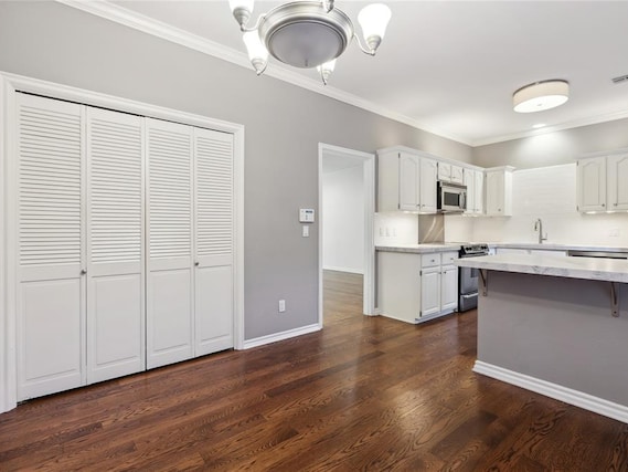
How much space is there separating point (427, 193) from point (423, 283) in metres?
1.36

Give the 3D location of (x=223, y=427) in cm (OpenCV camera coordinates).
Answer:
(-54, 114, 194)

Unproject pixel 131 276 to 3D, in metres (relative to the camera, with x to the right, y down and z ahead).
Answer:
(-1.44, 0.32, 2.57)

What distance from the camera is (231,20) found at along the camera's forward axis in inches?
101

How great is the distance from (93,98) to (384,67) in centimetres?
264

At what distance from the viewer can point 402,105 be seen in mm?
4414

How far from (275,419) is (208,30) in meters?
2.99

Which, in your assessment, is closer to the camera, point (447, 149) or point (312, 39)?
point (312, 39)

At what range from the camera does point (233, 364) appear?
283 centimetres

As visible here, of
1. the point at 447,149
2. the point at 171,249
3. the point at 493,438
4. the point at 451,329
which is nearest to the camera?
the point at 493,438

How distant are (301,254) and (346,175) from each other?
533 centimetres

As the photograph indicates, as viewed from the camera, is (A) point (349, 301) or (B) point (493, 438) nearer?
(B) point (493, 438)

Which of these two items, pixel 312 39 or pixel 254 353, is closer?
pixel 312 39

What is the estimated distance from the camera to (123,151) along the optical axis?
2.53 metres

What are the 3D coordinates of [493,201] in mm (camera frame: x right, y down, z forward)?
(3135, -598, 5765)

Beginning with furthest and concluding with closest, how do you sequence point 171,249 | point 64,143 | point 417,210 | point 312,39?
point 417,210 > point 171,249 > point 64,143 > point 312,39

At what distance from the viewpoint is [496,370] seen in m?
2.61

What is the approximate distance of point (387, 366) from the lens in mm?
2809

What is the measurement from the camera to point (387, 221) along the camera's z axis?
4826mm

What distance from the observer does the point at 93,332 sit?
7.87 ft

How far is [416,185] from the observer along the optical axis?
4.47 meters

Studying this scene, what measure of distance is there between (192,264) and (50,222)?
41.1 inches

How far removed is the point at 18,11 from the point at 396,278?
13.8 feet
